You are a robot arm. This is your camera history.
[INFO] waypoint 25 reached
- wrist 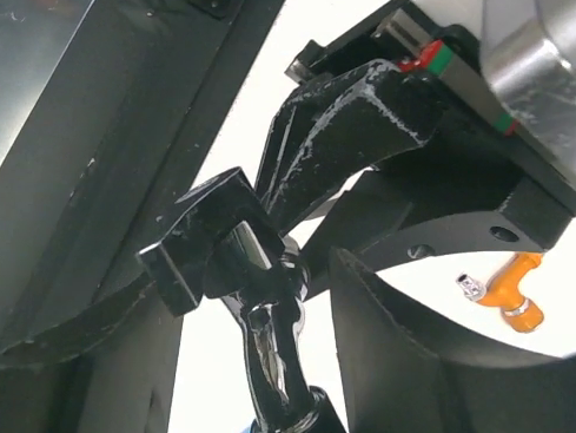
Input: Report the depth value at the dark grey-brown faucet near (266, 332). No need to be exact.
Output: 13 cm
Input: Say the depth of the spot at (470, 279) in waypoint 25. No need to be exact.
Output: 55 cm
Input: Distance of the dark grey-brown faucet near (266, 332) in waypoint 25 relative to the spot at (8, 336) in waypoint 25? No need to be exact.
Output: 38 cm
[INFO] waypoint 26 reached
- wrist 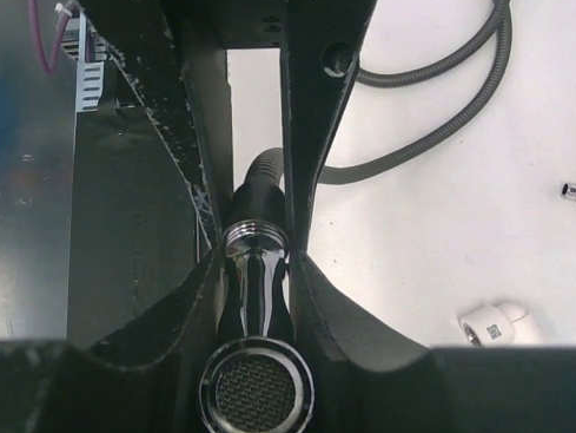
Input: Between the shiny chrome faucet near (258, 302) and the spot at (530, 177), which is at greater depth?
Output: the spot at (530, 177)
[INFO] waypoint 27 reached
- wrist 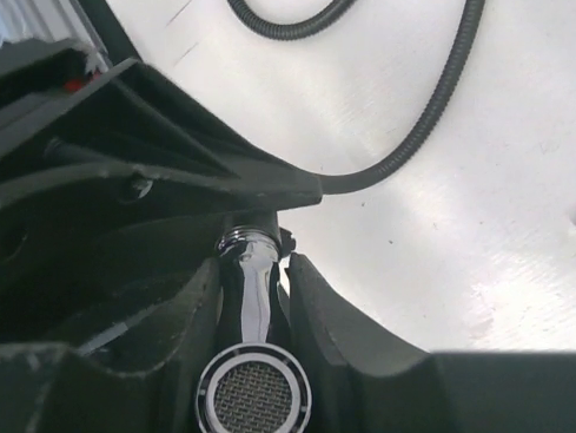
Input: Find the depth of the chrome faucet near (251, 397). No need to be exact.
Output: 8 cm
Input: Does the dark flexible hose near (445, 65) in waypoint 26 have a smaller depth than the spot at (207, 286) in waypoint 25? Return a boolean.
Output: false
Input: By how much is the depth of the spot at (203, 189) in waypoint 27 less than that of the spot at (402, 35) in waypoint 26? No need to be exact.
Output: 37 cm
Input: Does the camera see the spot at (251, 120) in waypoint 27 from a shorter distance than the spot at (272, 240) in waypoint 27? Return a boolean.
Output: false
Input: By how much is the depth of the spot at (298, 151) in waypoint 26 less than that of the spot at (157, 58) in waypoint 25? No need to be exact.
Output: 32 cm
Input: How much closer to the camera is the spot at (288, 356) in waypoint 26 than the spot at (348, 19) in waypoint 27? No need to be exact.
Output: 30 cm
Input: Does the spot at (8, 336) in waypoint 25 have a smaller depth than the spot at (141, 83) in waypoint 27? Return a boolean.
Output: false
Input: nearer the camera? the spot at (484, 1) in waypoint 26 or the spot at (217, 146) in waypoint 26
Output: the spot at (217, 146) in waypoint 26
